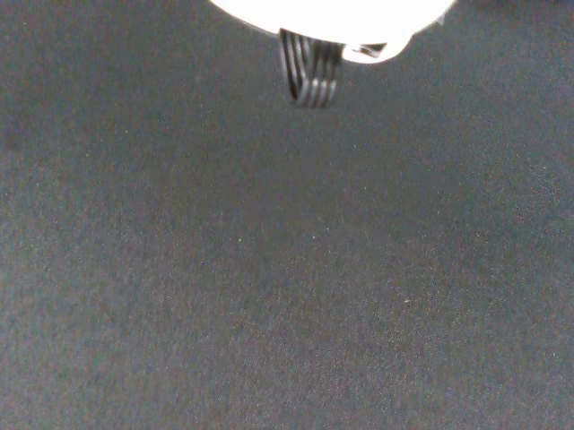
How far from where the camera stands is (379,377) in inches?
8.52

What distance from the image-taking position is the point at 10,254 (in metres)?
0.228

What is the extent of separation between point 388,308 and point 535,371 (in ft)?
0.197

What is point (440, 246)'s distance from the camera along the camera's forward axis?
21.4 cm

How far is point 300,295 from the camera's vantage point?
219mm

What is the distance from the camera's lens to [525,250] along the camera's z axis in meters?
0.212

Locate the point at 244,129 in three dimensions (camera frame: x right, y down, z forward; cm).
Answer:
(-1.8, -3.5, 22.0)

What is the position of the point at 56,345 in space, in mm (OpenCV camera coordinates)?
(-95, 53, 226)

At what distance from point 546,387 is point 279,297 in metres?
0.108

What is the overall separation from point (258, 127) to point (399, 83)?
5.8 centimetres

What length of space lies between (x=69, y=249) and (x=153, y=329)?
0.048 meters

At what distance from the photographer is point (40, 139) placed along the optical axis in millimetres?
226

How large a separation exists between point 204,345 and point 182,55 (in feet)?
0.385

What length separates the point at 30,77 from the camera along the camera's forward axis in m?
0.226

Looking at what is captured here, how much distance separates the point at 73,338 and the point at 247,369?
73 millimetres

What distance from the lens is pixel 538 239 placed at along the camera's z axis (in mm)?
212

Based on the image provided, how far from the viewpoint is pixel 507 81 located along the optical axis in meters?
0.212

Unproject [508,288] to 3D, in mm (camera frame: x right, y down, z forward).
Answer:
(84, 28, 213)
